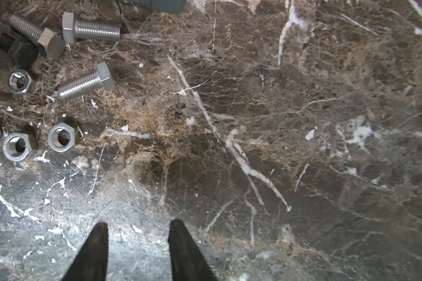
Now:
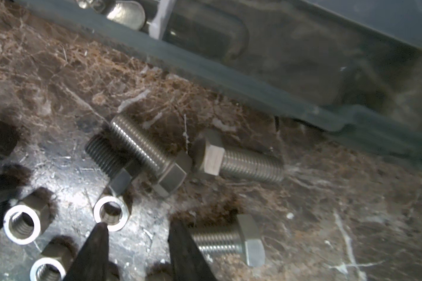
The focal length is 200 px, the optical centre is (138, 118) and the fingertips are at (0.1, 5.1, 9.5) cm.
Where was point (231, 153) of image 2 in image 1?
[82, 22]
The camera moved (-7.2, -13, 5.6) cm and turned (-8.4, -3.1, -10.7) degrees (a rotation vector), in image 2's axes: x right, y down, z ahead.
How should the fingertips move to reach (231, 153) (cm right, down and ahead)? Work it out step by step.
Same point in image 1: (82, 22)
Lens distortion: small, but non-square pixels can throw off triangulation
Estimated depth: about 10.9 cm
Right of the camera = (x - centre x) * depth / focal length = (231 - 138) * 10.9 / 200 = 5.1 cm
Down from the camera = (y - centre y) * depth / focal length = (153 - 118) * 10.9 / 200 = 1.9 cm
From the fingertips = (right, down, depth) - fingertips = (5.1, 1.9, 10.9) - (0.1, 5.1, 9.5) = (5.0, -3.2, 1.4) cm
Is that point where the fingertips would close? no
